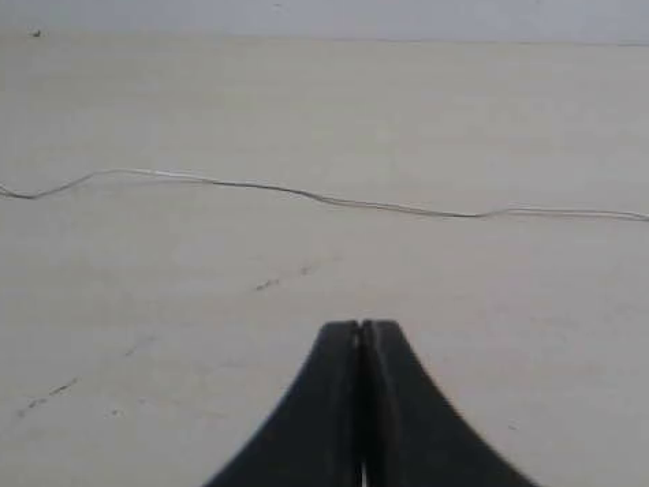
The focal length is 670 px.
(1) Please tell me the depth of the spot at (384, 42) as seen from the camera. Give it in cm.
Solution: About 65.3cm
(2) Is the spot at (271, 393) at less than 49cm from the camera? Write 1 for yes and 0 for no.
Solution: 1
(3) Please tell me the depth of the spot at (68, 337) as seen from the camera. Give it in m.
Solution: About 0.354m
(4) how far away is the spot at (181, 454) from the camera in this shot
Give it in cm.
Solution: About 30.4cm
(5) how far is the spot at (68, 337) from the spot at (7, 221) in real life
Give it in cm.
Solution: About 11.4cm
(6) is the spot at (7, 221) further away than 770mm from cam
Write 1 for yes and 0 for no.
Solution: 0
